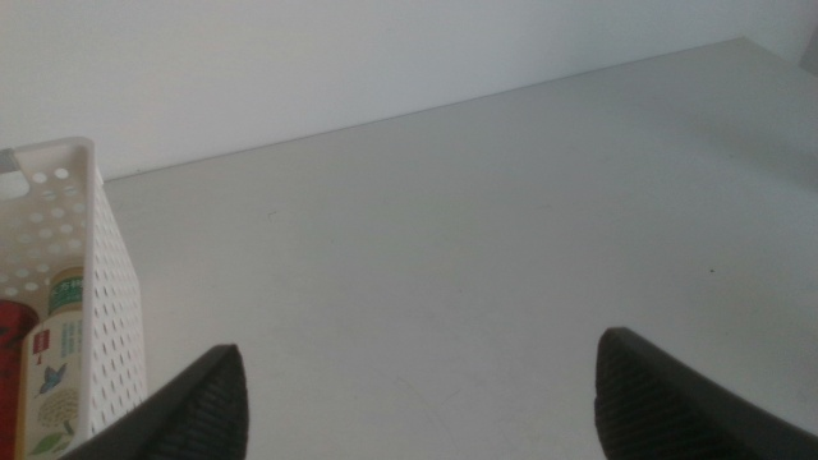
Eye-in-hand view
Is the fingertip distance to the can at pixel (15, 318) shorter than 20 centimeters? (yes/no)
No.

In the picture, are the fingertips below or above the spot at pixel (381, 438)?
In the picture, the fingertips are above the spot at pixel (381, 438).

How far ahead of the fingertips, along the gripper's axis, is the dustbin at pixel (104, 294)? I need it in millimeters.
The dustbin at pixel (104, 294): 209 millimeters.

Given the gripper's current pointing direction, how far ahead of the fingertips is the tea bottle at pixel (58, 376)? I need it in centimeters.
The tea bottle at pixel (58, 376) is 21.1 centimeters ahead.

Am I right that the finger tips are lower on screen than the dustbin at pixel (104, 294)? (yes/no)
Yes.

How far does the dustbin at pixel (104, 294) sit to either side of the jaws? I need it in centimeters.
18.5 centimeters to the left to line up with the dustbin at pixel (104, 294).

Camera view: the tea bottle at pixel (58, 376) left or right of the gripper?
Confirmed: left.

